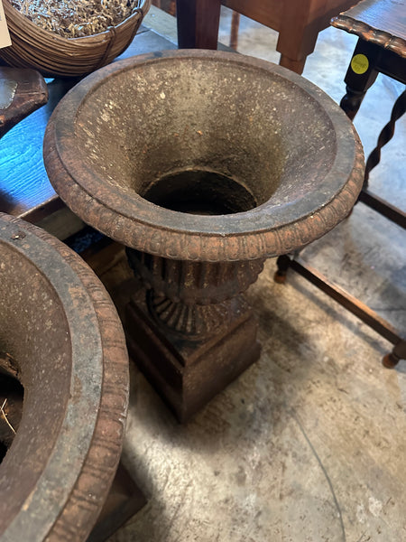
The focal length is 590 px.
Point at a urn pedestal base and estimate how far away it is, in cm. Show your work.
Location: (191, 357)
Edges: (130, 353), (258, 357)
Size in pixels = √((258 − 130)² + (357 − 353)²) = 128 px
Real size ≈ 29.3 cm
Depth = focal length × real size / size in pixels = 590 × 29.3 / 128 = 135.1 cm
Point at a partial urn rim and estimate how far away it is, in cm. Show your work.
Location: (200, 228)
Edges: (46, 166), (355, 196)
Size in pixels = √((355 − 46)² + (196 − 166)²) = 310 px
Real size ≈ 47.6 cm
Depth = focal length × real size / size in pixels = 590 × 47.6 / 310 = 90.6 cm
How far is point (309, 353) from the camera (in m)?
1.511
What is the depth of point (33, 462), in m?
0.741
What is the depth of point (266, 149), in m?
1.090
